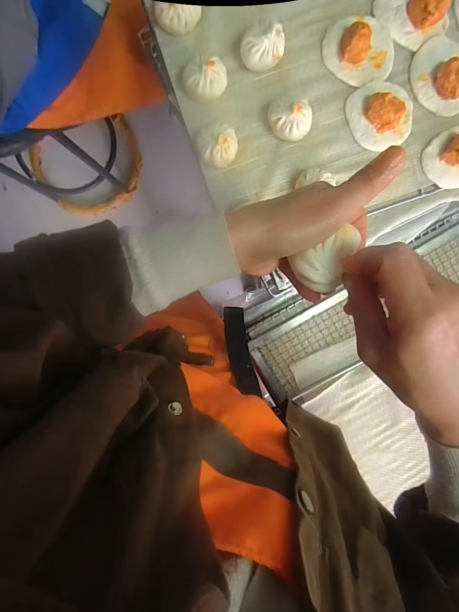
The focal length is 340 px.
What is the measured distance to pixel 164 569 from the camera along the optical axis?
0.469 ft

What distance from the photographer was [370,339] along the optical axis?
226mm

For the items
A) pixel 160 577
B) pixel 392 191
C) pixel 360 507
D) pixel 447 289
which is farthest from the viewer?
pixel 392 191

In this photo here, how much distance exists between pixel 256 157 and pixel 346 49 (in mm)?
173

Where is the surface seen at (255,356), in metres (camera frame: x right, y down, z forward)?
(0.041, 0.079, 0.526)

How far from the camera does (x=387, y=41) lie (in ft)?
1.477

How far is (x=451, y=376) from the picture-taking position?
0.206 metres

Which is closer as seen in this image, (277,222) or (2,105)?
(277,222)

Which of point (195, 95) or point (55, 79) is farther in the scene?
point (55, 79)

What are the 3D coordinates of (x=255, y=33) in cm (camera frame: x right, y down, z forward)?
(3.2, -33.2, 40.9)

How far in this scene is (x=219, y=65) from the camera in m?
0.421

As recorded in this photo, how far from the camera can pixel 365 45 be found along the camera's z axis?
0.426 meters

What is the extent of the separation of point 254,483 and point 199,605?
4.73 inches

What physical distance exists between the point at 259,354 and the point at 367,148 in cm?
33.6

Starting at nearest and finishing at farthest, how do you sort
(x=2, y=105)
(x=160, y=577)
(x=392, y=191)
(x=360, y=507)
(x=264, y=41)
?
(x=160, y=577) → (x=360, y=507) → (x=2, y=105) → (x=264, y=41) → (x=392, y=191)

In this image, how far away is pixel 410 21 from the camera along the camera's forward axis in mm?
444

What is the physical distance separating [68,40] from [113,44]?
66 millimetres

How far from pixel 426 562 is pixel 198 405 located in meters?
0.207

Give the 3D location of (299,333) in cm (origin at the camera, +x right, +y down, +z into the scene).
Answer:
(11.1, 4.4, 53.3)

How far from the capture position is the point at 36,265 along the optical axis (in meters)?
0.217

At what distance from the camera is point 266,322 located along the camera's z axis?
528 millimetres

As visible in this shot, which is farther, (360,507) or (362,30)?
(362,30)

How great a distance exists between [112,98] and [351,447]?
27.82 inches
